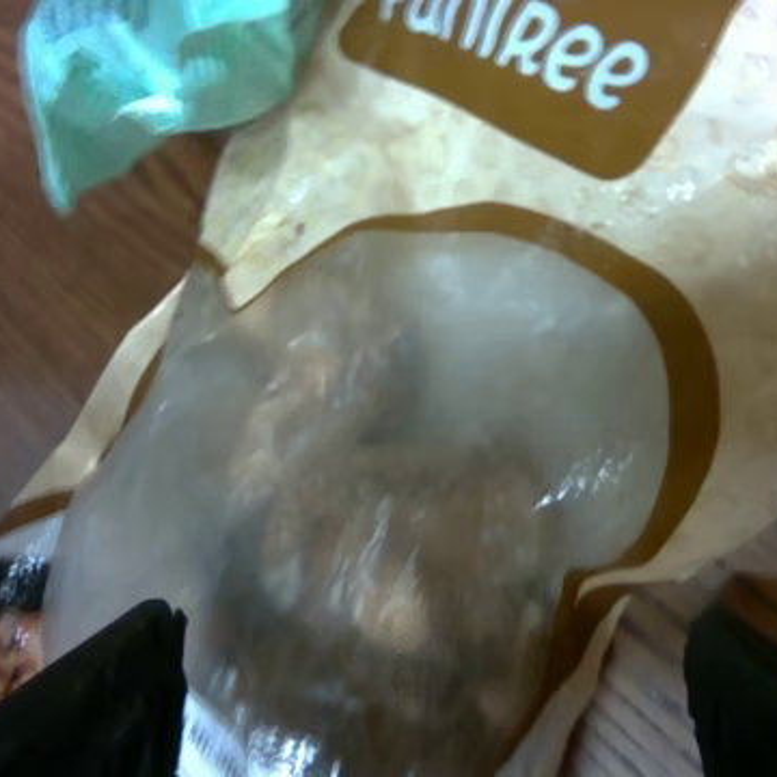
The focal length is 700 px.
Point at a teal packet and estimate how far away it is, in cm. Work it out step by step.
Pixel: (145, 72)
Opposite edges: (26, 105), (275, 105)
Size in pixels = 275 - 26 = 249 px
True size ~ 4.2 cm
Distance from the camera = focal length * true size / size in pixels = 700 * 4.2 / 249 = 11.8 cm
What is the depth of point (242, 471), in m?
0.116
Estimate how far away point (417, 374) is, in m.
0.108
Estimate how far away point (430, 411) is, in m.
0.106
